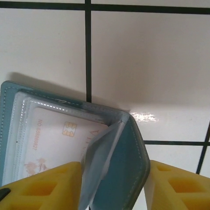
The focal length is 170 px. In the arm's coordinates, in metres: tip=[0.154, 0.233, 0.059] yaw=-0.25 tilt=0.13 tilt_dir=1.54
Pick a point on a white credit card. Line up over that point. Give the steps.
White credit card: pixel (56, 131)
Where the gripper would land: (112, 137)
Offset right in the image ≈ -0.041 m
Offset up in the image ≈ 0.005 m
Image right, in the arm's axes = (cos(yaw), sin(yaw)) = (cos(-0.25), sin(-0.25)) = (0.969, -0.247)
Image up, in the arm's axes = (-sin(yaw), cos(yaw)) = (0.247, 0.969)
Move = offset right × image right + offset up × image up = -0.041 × (0.969, -0.247) + 0.005 × (0.247, 0.969) = (-0.038, 0.015) m
Target = tip + move = (0.154, 0.233) + (-0.038, 0.015) = (0.116, 0.248) m
Distance to move = √((-0.038)² + 0.015²) = 0.041 m
Already lined up (within 0.02 m)? 0.041 ≥ 0.02, so no
